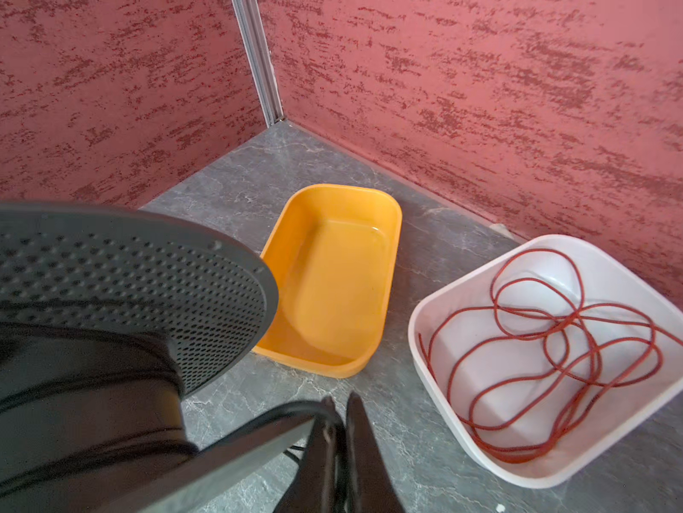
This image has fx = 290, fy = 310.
For someone standing in front of the camera and facing it, is the perforated flange to their left or right?

right

Is it true that the perforated flange is anywhere but the right half of the image?

yes

